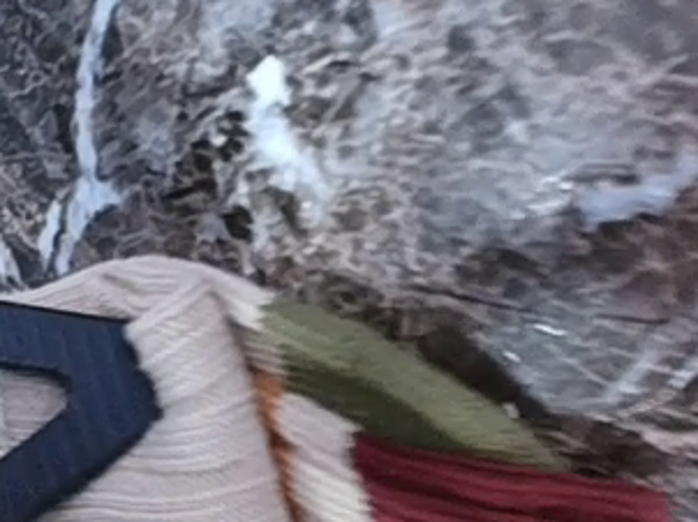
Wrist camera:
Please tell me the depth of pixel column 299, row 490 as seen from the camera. 11.9 centimetres
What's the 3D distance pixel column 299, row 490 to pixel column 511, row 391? 3.9 centimetres
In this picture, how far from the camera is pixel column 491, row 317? 9.7 centimetres
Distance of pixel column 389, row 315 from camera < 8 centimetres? No
